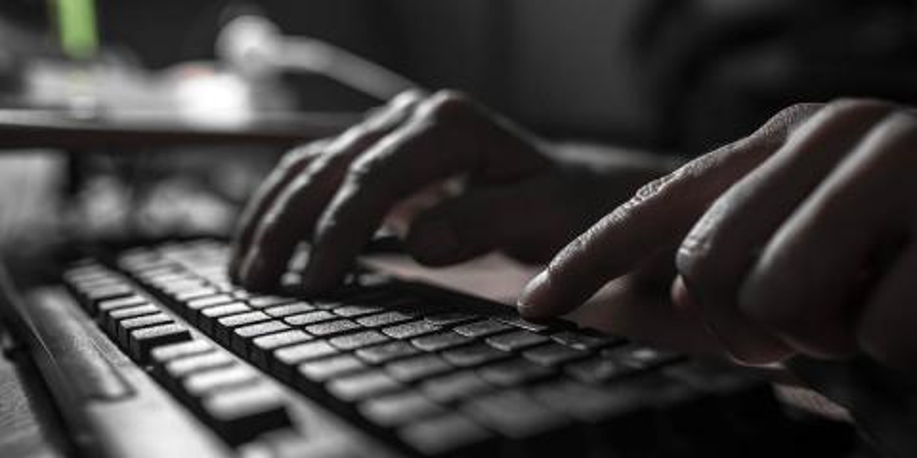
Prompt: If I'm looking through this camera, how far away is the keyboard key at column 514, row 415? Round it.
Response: It's about 20 cm away.

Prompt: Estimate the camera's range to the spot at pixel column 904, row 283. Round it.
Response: Depth: 23 cm.

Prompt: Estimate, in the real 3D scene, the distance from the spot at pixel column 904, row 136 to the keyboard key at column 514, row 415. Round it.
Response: It's about 9 cm.

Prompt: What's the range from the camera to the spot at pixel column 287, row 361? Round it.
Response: Approximately 23 cm.

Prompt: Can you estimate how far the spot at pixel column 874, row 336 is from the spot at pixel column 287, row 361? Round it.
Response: Around 10 cm, point to point.

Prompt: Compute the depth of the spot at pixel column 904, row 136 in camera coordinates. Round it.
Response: It's 23 cm away.

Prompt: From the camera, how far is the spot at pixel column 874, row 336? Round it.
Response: It's about 23 cm away.

